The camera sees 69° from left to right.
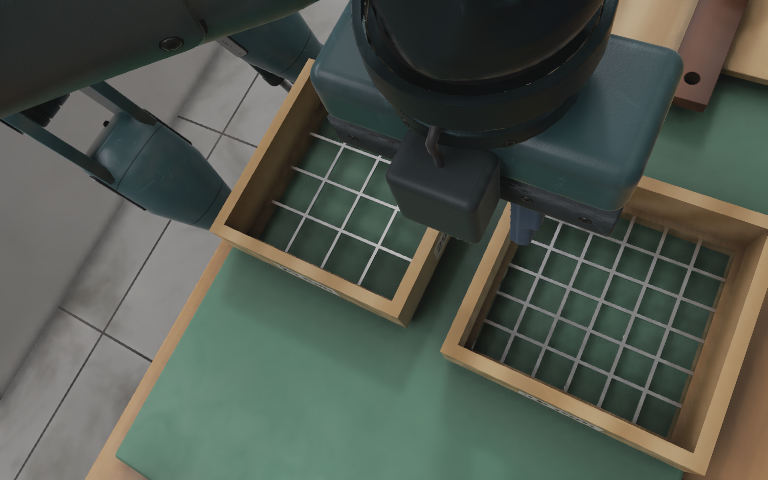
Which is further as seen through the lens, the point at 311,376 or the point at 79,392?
the point at 79,392

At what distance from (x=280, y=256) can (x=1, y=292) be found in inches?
48.57

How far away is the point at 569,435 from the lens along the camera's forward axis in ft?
1.136

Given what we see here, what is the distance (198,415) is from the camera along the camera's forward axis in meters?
0.398

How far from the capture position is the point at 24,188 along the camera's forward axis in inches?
49.27

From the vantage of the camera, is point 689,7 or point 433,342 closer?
point 433,342

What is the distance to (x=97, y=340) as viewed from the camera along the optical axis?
140.9cm

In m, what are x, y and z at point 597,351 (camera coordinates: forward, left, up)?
(0.358, -0.136, -0.071)

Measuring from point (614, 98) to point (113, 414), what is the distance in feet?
4.742

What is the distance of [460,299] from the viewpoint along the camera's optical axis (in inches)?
15.23

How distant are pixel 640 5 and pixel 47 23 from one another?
0.435 metres

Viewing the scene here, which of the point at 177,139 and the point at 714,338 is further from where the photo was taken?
the point at 177,139

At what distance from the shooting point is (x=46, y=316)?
143.8cm

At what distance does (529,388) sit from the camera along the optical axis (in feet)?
1.046

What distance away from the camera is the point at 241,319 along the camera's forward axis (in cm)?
41.5

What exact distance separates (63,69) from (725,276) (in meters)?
0.375

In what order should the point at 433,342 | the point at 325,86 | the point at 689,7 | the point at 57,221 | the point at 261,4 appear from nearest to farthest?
the point at 261,4
the point at 325,86
the point at 433,342
the point at 689,7
the point at 57,221

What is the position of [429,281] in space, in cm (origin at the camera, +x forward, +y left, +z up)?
(39.5, -3.2, -2.9)

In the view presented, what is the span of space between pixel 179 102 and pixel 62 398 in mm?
826

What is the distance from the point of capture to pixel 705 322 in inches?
13.82

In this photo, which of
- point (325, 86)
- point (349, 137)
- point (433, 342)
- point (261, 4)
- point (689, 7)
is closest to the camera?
point (261, 4)

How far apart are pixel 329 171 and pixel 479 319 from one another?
15.9 cm

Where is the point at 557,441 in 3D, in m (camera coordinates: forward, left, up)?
(0.346, -0.107, -0.124)
